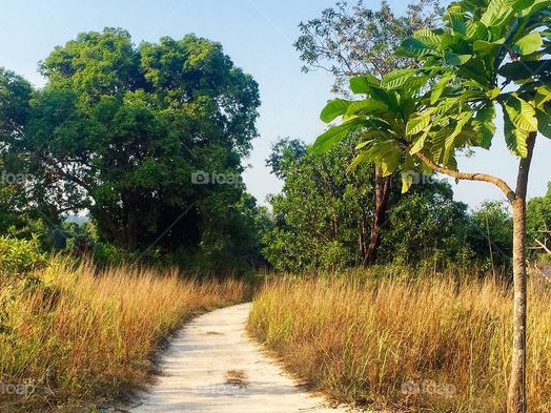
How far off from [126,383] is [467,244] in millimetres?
10373

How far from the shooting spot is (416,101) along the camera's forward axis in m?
3.55

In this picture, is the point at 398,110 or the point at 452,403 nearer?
the point at 398,110

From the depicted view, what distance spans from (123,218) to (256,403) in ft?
62.7

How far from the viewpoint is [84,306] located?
732 cm

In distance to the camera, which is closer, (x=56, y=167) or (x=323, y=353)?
(x=323, y=353)

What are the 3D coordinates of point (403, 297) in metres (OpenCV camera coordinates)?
(1.62, 1.19, 7.47)

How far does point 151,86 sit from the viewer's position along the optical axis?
2804 centimetres

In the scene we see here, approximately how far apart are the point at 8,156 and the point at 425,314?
18571 mm

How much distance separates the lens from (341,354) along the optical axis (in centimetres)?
673

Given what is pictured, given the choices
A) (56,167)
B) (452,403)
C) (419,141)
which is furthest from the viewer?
(56,167)

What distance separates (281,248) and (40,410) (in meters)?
11.5

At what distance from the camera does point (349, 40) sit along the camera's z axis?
47.8 ft

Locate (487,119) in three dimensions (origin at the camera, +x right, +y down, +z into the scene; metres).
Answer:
(1.09, -0.45, 3.17)

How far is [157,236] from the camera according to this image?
2389cm

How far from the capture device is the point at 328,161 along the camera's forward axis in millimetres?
15112

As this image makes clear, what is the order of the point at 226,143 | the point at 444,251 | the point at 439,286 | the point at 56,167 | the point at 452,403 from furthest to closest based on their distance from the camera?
the point at 226,143
the point at 56,167
the point at 444,251
the point at 439,286
the point at 452,403

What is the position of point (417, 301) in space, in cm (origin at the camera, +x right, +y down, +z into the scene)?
(180, 123, 751)

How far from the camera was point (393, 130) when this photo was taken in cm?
362

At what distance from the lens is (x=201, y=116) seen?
83.0 feet

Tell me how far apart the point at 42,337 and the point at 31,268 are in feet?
3.10

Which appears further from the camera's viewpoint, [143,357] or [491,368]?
[143,357]

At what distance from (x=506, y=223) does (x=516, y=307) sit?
1423 centimetres
